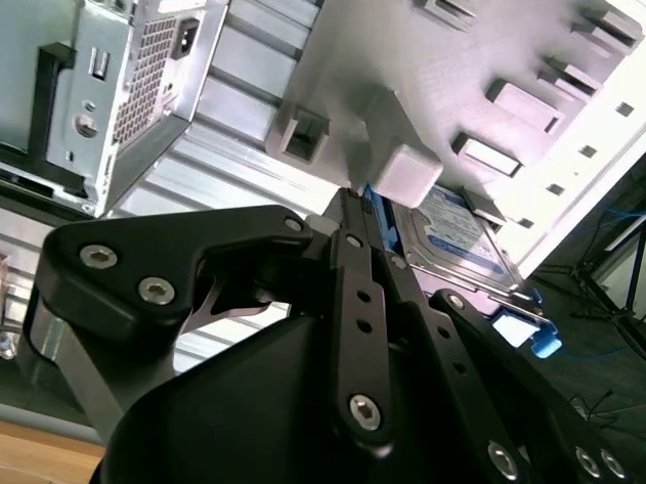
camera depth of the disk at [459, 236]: 10.8 inches
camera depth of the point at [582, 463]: 3.1 inches
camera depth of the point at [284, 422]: 2.5 inches
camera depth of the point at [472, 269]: 9.7 inches
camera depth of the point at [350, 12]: 11.2 inches
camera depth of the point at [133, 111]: 9.0 inches
